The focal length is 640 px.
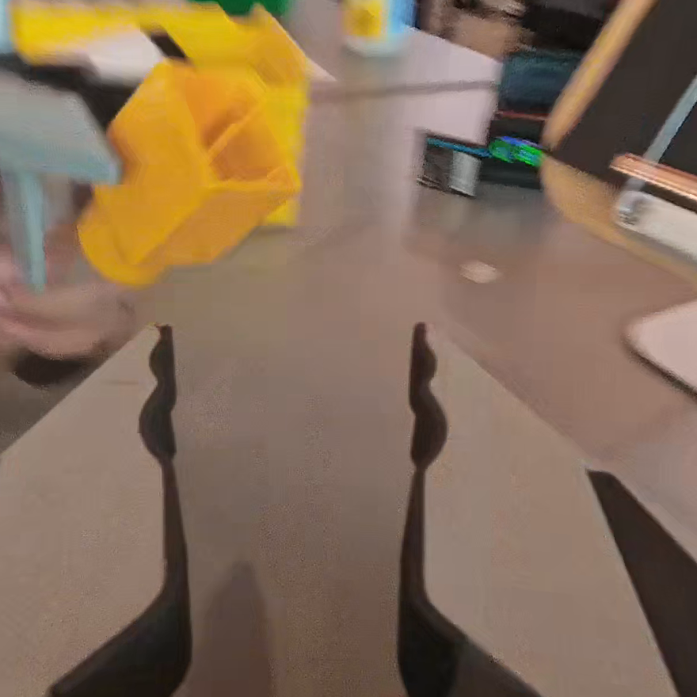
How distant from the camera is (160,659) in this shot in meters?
0.07

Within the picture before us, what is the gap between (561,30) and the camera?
258.7cm

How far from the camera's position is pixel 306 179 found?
53.4 centimetres

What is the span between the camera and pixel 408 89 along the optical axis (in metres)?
0.78

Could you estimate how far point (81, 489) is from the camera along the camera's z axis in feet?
0.28

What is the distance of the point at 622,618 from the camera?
7.2 cm

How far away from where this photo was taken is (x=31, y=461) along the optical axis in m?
0.09
